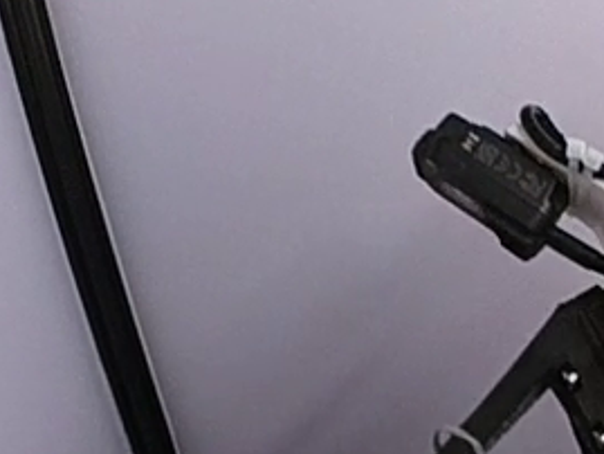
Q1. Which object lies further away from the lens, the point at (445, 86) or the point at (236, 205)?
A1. The point at (236, 205).

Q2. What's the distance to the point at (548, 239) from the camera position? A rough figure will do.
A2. Approx. 24 cm.

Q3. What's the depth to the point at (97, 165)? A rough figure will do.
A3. Approx. 65 cm.

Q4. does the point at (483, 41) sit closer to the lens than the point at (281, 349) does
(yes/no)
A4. Yes.

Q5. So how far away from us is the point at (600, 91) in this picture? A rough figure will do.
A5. Approx. 48 cm.

